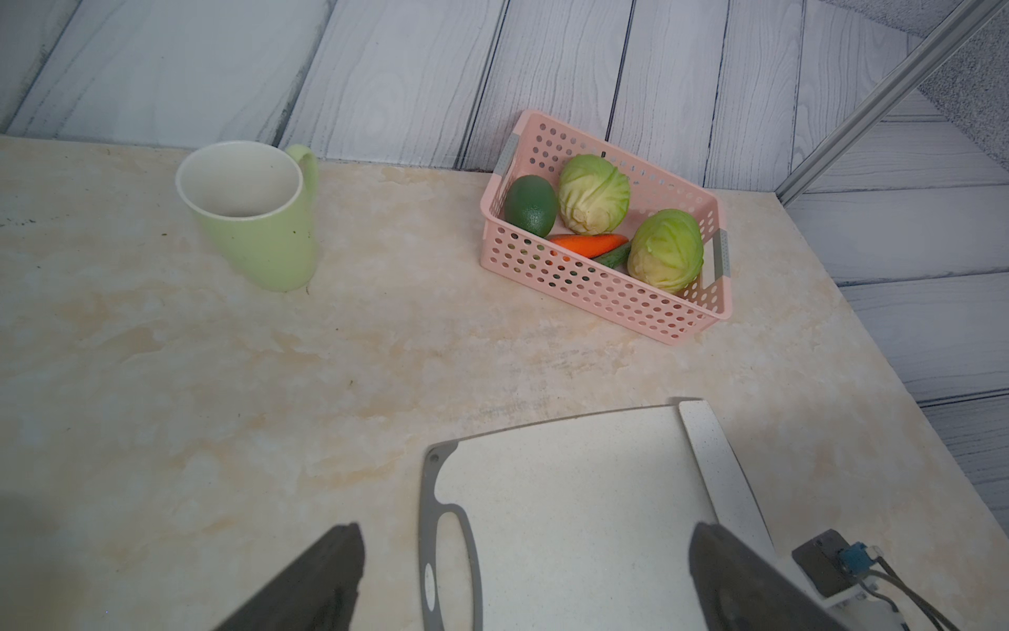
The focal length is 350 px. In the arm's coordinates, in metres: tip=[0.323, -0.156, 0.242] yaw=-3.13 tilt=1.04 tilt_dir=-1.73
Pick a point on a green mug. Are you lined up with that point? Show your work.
Green mug: at (247, 187)
Going straight down, the gripper lands at: (436, 547)
Gap right in the image ≈ -0.191 m
Gap up in the image ≈ 0.245 m
Image right, in the arm's axes = (cos(yaw), sin(yaw)) = (cos(-3.13), sin(-3.13)) = (-1.000, -0.012)
Image up, in the arm's axes = (-sin(yaw), cos(yaw)) = (0.012, -1.000)
Move = gap right × image right + gap up × image up = -0.191 × (-1.000, -0.012) + 0.245 × (0.012, -1.000) = (0.194, -0.243) m
Target = tip + move = (0.323, -0.156) + (0.194, -0.243) = (0.517, -0.399) m
Length of the move = √(0.194² + (-0.243)²) = 0.311 m
Lined up (within 0.02 m)? 0.311 ≥ 0.02, so no
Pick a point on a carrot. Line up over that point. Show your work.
Carrot: at (600, 242)
Going straight down, the gripper lands at: (436, 547)
Gap right in the image ≈ 0.172 m
Gap up in the image ≈ 0.317 m
Image right, in the arm's axes = (cos(yaw), sin(yaw)) = (cos(-3.13), sin(-3.13)) = (-1.000, -0.012)
Image up, in the arm's axes = (-sin(yaw), cos(yaw)) = (0.012, -1.000)
Move = gap right × image right + gap up × image up = 0.172 × (-1.000, -0.012) + 0.317 × (0.012, -1.000) = (-0.168, -0.319) m
Target = tip + move = (0.323, -0.156) + (-0.168, -0.319) = (0.155, -0.475) m
Length of the move = √((-0.168)² + (-0.319)²) = 0.361 m
Lined up to begin with (within 0.02 m)? 0.361 ≥ 0.02, so no
